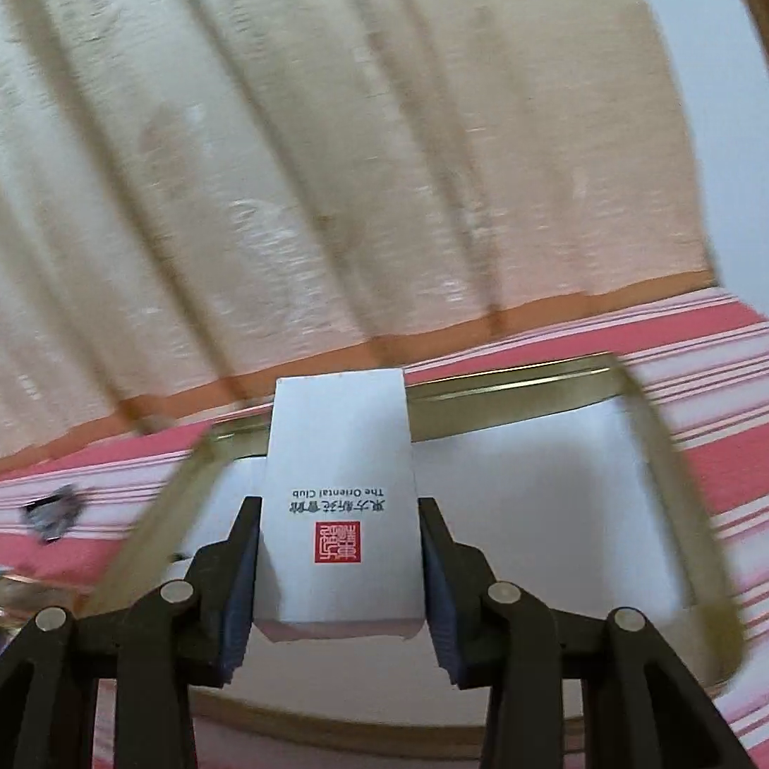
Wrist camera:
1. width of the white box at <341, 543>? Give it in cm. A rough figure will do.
4 cm
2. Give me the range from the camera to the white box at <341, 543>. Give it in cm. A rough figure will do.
10 cm
